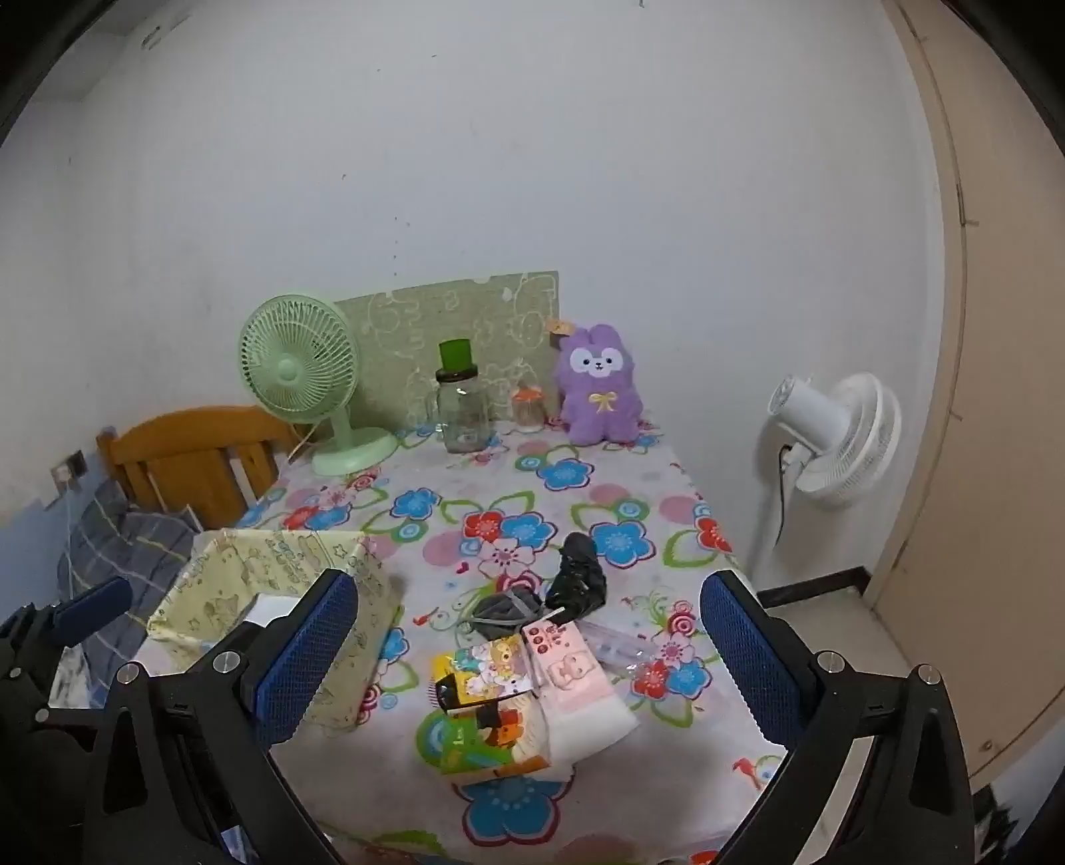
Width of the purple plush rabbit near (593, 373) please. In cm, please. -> 12.2 cm
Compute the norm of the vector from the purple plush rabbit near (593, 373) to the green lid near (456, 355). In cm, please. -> 22.7 cm
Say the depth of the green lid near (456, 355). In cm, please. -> 64.1 cm
